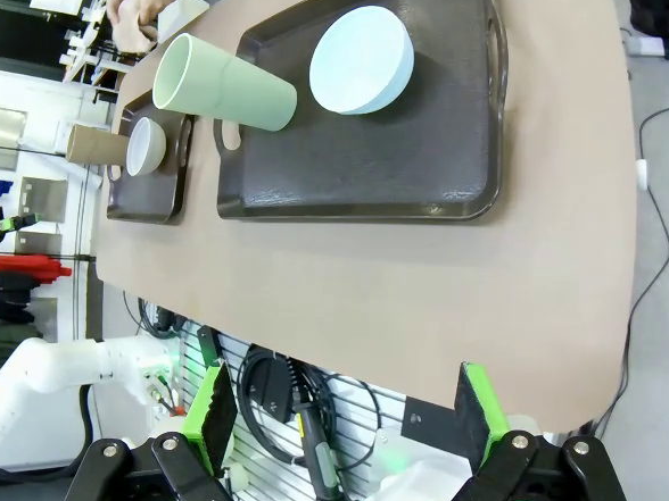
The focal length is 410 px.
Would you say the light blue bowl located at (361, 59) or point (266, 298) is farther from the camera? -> Point (266, 298)
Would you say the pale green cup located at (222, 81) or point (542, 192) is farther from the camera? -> The pale green cup located at (222, 81)
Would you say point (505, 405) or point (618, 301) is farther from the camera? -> Point (505, 405)
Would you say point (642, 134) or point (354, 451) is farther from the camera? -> Point (642, 134)
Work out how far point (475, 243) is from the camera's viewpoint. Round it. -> Roughly 36 centimeters
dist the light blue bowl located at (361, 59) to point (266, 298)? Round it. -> Roughly 35 centimeters
